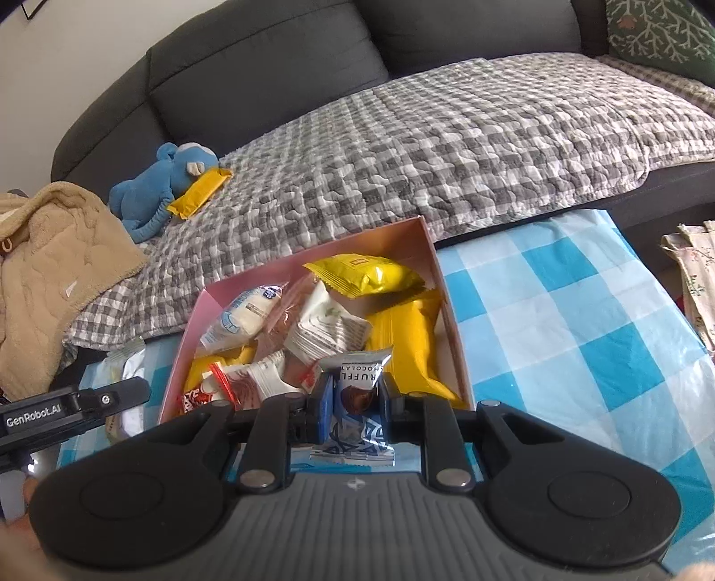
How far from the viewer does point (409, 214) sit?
31.7cm

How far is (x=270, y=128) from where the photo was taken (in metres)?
0.681

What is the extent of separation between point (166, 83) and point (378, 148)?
714mm

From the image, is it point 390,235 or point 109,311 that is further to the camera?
point 109,311

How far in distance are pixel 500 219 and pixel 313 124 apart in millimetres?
450

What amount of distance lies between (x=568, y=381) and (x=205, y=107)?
0.870 metres

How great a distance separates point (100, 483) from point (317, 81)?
801mm

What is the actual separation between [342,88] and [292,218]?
491 mm

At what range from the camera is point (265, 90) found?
2.092 ft

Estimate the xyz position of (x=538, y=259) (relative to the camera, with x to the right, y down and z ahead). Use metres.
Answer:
(0.167, -0.041, 0.268)

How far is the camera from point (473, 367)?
0.746 ft

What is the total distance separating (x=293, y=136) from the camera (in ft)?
1.927

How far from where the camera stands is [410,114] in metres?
0.405

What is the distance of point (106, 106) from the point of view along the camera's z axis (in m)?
0.666

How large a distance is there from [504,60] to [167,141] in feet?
2.819

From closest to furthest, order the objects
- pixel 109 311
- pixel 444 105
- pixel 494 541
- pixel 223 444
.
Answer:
pixel 494 541, pixel 223 444, pixel 444 105, pixel 109 311

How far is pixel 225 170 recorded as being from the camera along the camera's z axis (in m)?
0.543

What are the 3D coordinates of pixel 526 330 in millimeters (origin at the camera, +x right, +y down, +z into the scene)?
(131, 20, 229)

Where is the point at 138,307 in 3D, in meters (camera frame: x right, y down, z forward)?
(-0.318, 0.004, 0.415)

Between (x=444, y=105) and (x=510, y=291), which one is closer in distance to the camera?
(x=510, y=291)

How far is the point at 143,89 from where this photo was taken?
64.5 cm

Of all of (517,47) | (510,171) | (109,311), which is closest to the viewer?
(510,171)

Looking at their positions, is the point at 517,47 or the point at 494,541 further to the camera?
the point at 517,47
